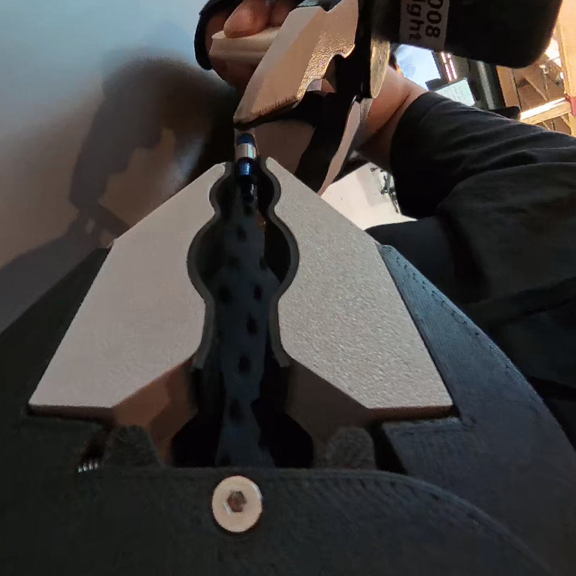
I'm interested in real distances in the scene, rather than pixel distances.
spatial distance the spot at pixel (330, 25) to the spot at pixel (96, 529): 17.9 cm
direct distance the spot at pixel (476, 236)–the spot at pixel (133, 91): 26.4 cm
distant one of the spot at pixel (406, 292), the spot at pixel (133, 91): the spot at pixel (133, 91)
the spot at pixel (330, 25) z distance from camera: 16.2 cm
